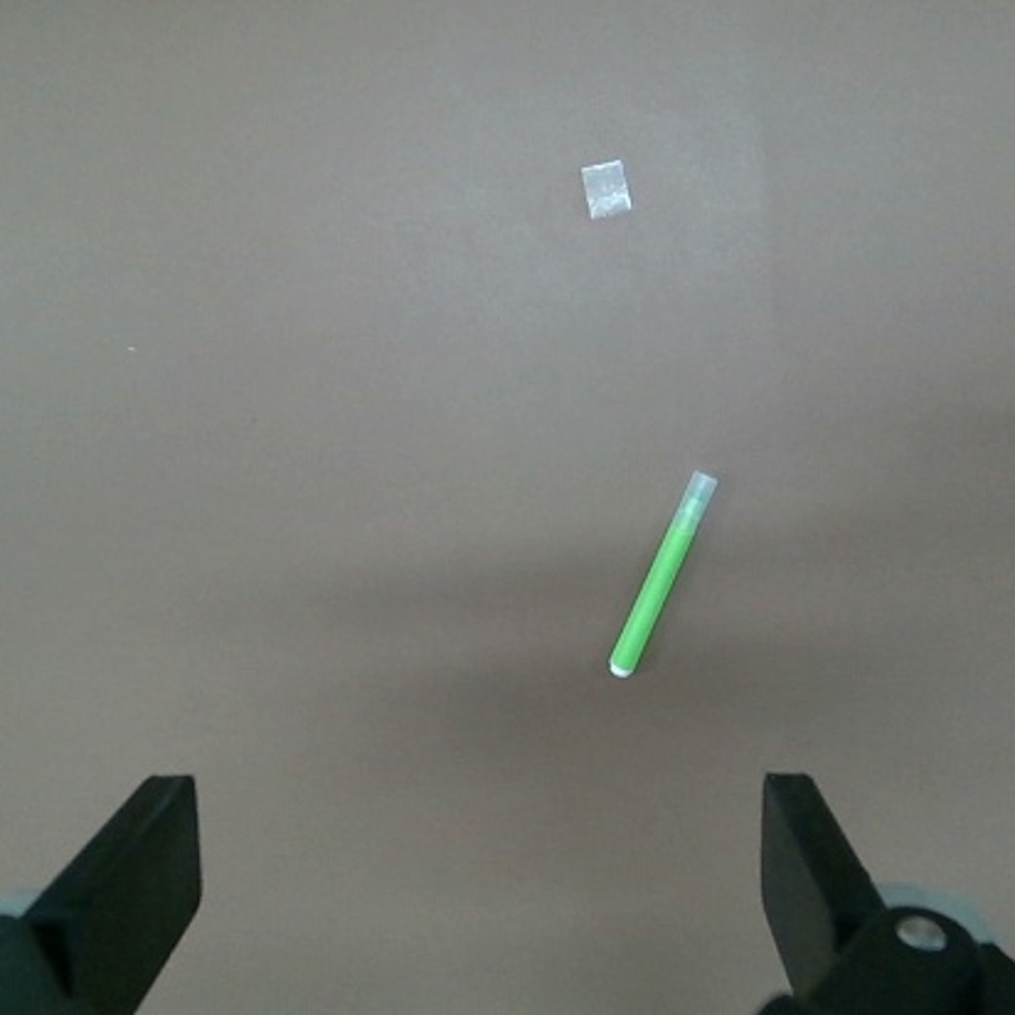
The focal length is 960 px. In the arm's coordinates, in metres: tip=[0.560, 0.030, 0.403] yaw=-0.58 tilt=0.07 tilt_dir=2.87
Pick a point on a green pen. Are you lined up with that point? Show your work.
Green pen: pixel (678, 535)
Spot straight below the gripper: (575, 461)
Error right in the image ≈ 0.061 m
Error up in the image ≈ -0.044 m
Image right, in the arm's axes = (cos(yaw), sin(yaw)) = (cos(-0.58), sin(-0.58)) = (0.836, -0.548)
Image up, in the arm's axes = (-sin(yaw), cos(yaw)) = (0.548, 0.836)
Move = error right * image right + error up * image up = 0.061 * (0.836, -0.548) + (-0.044) * (0.548, 0.836) = (0.027, -0.070) m
Goal = tip + move = (0.560, 0.030) + (0.027, -0.070) = (0.587, -0.040) m
Length of the move = sqrt(0.027^2 + (-0.070)^2) = 0.075 m
Lined up (within 0.02 m)? 0.075 >= 0.02, so no
